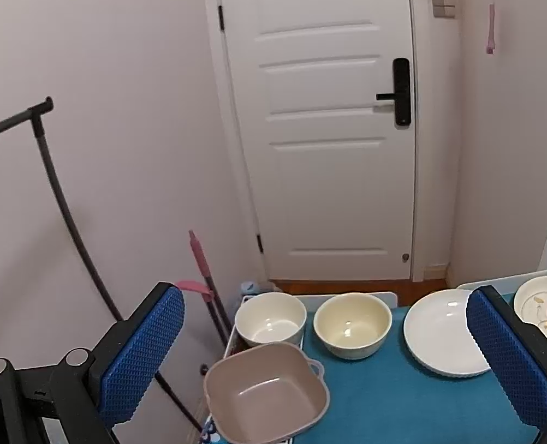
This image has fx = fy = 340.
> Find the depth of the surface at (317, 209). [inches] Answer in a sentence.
The depth of the surface at (317, 209) is 56.2 inches.
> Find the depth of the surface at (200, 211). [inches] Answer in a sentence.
Looking through the camera, the surface at (200, 211) is about 44.5 inches away.
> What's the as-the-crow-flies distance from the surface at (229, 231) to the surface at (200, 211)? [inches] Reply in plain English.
Straight-line distance, the surface at (229, 231) to the surface at (200, 211): 9.3 inches.
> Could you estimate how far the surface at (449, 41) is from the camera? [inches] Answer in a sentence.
The distance from the camera to the surface at (449, 41) is 38.5 inches.
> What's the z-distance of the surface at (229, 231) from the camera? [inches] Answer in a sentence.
The surface at (229, 231) lies at roughly 52.9 inches from the camera.
